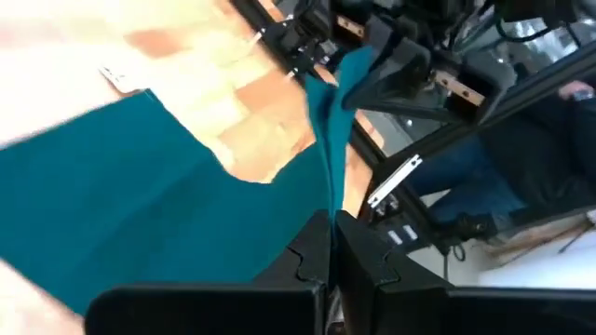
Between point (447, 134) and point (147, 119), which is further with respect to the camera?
point (447, 134)

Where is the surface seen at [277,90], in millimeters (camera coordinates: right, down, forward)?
(-46, -163, 614)

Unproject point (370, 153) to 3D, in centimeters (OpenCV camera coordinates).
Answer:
(17.0, -4.3, 73.7)

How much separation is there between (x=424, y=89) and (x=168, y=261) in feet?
1.006

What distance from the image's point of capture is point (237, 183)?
1.409 feet

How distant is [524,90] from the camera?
53.7 cm

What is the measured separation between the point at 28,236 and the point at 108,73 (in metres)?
0.213

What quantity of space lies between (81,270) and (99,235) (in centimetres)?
3.4

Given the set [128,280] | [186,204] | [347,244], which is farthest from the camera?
[186,204]

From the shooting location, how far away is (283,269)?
64 mm

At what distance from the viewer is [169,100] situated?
0.415m

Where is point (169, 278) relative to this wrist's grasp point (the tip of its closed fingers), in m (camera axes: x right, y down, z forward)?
(-0.145, 0.092, 0.197)

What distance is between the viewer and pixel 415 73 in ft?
0.870

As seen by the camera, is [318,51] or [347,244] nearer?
[347,244]

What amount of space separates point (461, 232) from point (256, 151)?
559 mm

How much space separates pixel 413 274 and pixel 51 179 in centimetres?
33.6

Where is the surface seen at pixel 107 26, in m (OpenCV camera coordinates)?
(-0.258, -0.193, 0.398)

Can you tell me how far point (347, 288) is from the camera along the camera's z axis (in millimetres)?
80

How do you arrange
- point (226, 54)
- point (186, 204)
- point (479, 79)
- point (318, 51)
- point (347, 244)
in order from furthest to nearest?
point (318, 51), point (226, 54), point (186, 204), point (479, 79), point (347, 244)

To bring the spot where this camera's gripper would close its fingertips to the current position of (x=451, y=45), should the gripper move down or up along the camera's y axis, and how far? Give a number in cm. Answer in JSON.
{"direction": "up", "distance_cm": 13.1}

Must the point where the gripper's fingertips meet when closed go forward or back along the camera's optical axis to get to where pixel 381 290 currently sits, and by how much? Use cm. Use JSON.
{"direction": "back", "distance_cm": 5.3}

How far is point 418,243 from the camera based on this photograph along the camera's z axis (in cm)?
78.6

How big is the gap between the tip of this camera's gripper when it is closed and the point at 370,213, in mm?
561

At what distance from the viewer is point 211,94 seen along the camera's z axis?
477mm

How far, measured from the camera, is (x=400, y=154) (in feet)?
2.272

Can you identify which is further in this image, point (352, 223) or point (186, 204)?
point (186, 204)

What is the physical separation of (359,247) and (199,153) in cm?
37.0
